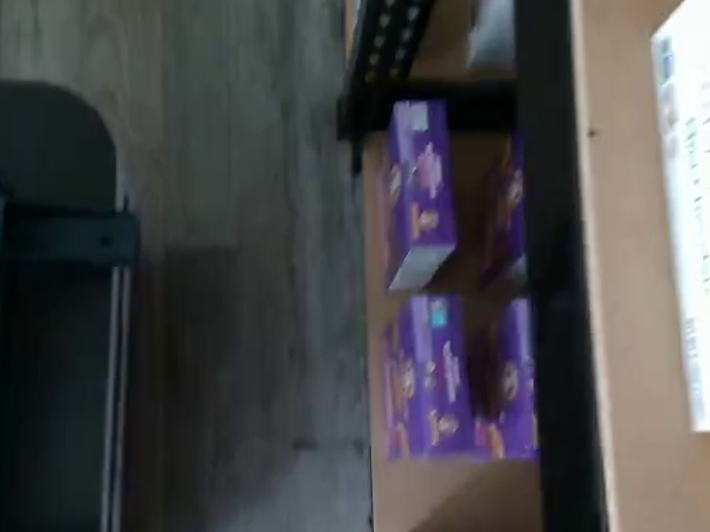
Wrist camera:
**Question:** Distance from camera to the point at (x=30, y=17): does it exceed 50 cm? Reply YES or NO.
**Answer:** YES

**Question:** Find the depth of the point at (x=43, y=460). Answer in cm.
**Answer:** About 63.7 cm

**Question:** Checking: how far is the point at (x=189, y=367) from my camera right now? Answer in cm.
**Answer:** About 98.9 cm

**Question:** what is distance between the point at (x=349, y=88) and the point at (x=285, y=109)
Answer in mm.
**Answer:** About 158 mm

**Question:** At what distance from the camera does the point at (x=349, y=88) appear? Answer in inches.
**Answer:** About 37.1 in

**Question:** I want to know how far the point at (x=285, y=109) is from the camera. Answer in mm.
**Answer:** About 1079 mm

